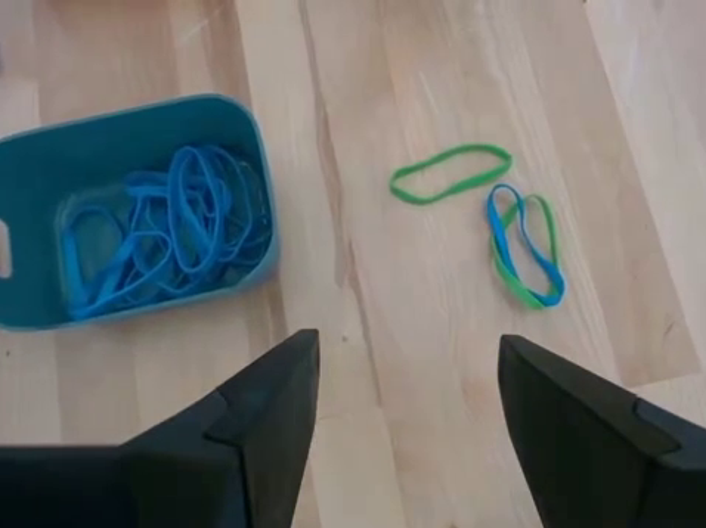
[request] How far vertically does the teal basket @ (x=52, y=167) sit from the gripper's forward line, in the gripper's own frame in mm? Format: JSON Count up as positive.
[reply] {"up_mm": 15}
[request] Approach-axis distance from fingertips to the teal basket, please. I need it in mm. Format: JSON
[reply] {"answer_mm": 177}
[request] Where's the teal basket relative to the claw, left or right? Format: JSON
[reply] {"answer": "left"}
